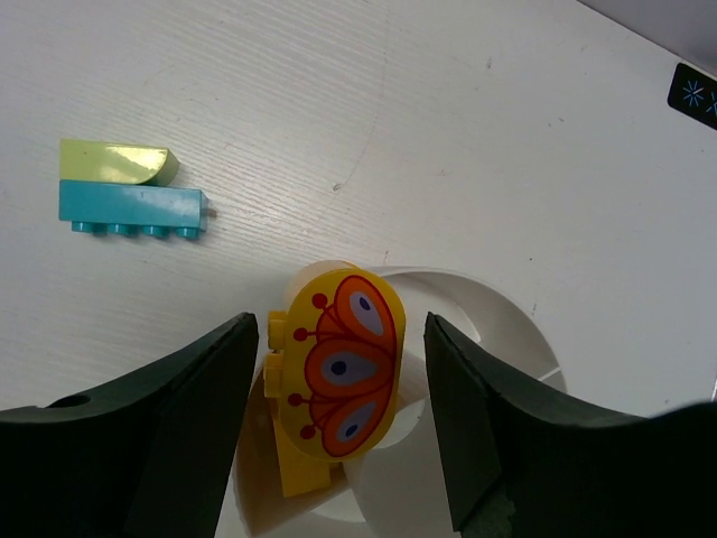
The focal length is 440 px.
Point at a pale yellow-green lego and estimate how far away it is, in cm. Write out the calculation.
Position in the image: (85, 159)
Edges: (117, 183), (120, 144)
Span in pixels = √((120 − 117)² + (183 − 144)²) = 39 px
Real span ≈ 1.9 cm
Depth = focal length × real span / span in pixels = 440 × 1.9 / 39 = 21.4 cm
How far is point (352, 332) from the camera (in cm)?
13.7
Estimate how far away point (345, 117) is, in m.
0.26
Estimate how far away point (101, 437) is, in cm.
6.0
